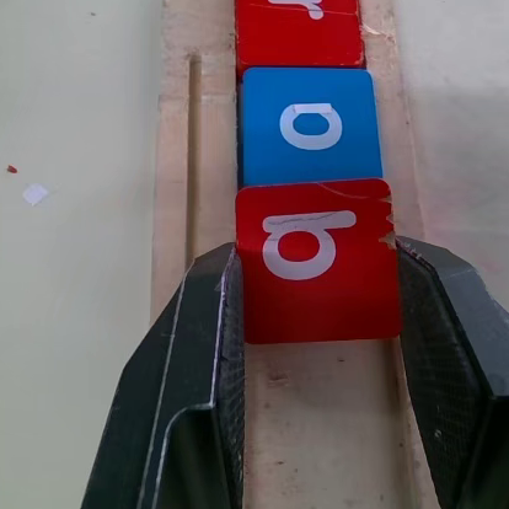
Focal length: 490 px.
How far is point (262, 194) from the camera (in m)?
0.100
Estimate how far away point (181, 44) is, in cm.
12.5
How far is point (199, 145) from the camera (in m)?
0.118
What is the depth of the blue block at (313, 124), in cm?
11.6
